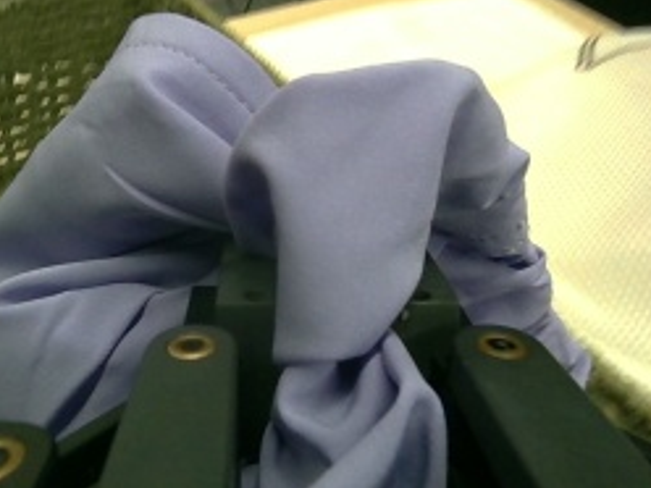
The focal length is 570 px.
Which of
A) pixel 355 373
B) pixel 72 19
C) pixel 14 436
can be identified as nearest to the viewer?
pixel 14 436

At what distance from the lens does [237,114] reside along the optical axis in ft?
0.325

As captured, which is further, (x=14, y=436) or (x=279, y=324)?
(x=279, y=324)

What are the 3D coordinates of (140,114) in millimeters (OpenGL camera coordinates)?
(-30, 21, -89)

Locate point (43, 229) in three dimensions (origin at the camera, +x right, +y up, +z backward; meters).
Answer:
(-0.050, 0.003, -0.097)

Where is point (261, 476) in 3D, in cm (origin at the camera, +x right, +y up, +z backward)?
(-0.8, -3.0, -7.4)

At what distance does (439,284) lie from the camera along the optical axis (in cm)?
8.7

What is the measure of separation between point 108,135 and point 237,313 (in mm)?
38

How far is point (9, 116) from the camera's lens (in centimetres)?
28.1

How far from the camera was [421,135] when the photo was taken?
0.080m

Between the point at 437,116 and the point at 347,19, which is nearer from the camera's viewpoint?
the point at 437,116

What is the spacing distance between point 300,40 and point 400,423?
0.439 m

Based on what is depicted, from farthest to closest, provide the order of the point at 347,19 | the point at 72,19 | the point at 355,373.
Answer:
the point at 347,19 > the point at 72,19 > the point at 355,373

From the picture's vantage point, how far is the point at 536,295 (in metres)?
0.118

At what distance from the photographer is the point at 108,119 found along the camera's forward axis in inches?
3.56

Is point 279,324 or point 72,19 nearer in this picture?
point 279,324

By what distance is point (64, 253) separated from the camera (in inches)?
3.90

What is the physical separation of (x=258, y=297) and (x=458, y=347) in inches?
1.10

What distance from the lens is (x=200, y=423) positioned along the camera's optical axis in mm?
60

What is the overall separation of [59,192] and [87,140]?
11 millimetres

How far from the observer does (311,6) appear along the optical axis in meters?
0.506
